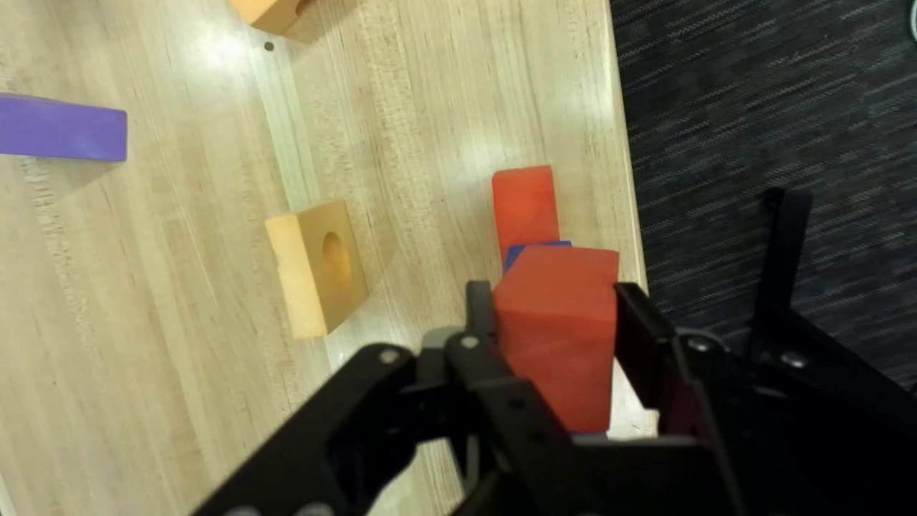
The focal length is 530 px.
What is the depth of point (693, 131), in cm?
124.4
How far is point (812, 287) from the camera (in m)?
1.277
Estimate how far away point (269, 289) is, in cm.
39.7
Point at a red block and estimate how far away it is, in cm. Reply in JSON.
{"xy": [557, 351], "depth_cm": 15.7}
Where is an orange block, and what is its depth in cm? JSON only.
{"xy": [307, 287], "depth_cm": 30.6}
